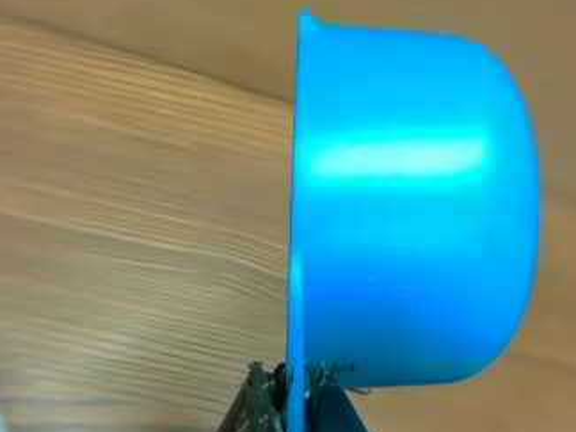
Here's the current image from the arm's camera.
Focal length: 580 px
> Guess how far the spot at pixel (x=498, y=319) is from the lens. (Unit: inches) Roughly is fine. Spell it out.
four inches
> camera to the spot at pixel (x=255, y=184) distance pls
(Unit: inches) Roughly is fine. Spell it out.
seventeen inches
> Say the depth of the spot at pixel (x=296, y=422). (Unit: inches) Roughly is fine. Spell it out.
three inches
> distance the spot at pixel (x=505, y=294) and the spot at pixel (x=296, y=422)
(Unit: inches) Roughly is fine. Spell it out.
two inches
> What distance is the spot at pixel (x=280, y=171) from the camera at, in inches? Roughly is fine. Spell it out.
seventeen inches
